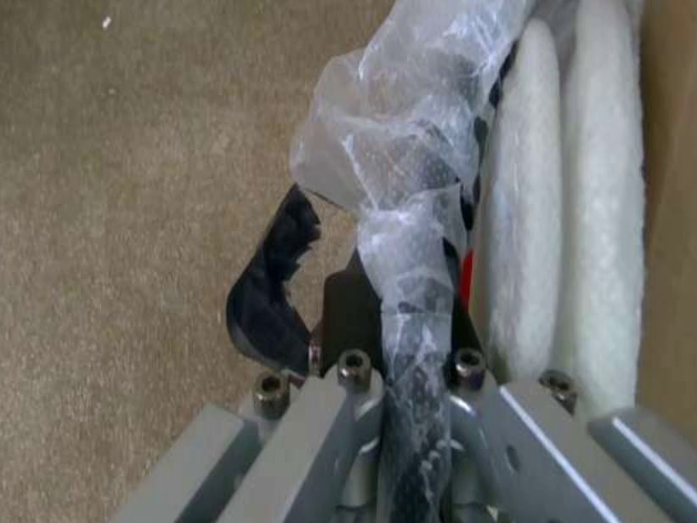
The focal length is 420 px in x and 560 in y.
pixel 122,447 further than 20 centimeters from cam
yep

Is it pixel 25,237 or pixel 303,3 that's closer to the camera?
pixel 25,237

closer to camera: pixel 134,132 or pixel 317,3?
pixel 134,132

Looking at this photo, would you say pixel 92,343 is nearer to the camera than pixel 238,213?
yep

